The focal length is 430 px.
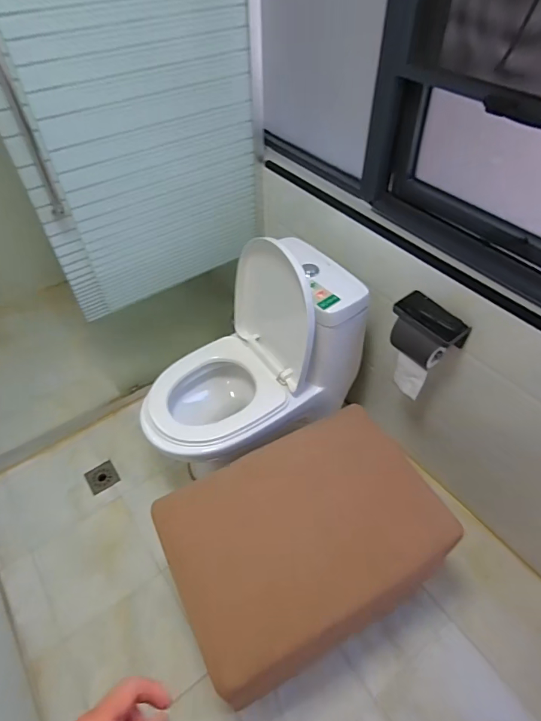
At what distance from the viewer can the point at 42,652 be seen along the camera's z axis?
1.170 m

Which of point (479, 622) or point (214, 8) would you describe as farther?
point (479, 622)

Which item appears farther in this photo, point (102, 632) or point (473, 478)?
point (473, 478)

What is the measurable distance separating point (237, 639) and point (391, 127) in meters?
1.181

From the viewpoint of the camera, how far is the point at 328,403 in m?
1.420

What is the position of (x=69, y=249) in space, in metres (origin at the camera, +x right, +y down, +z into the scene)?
(-0.574, -0.317, 1.237)

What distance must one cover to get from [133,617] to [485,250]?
4.423 feet

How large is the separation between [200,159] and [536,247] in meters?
0.957

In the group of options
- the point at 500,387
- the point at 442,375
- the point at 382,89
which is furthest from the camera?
the point at 442,375

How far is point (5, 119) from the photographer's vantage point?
0.969 meters

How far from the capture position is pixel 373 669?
1161 millimetres

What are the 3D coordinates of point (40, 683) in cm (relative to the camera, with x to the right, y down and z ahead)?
(-58.7, 82.6, 111.0)

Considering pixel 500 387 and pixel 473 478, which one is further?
pixel 473 478

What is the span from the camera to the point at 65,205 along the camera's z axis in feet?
3.777

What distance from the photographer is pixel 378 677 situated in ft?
3.787

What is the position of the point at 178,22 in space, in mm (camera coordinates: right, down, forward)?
(-230, -848, 1087)

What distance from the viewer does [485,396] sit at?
116.4cm

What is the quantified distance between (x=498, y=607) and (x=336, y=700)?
53.8 centimetres

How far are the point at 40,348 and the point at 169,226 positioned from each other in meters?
0.884

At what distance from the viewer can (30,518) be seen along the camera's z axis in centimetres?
145.5

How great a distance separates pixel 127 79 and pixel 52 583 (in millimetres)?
1431

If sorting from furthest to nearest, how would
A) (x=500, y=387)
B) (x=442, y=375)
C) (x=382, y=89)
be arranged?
(x=442, y=375) → (x=500, y=387) → (x=382, y=89)

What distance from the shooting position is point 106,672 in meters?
1.117
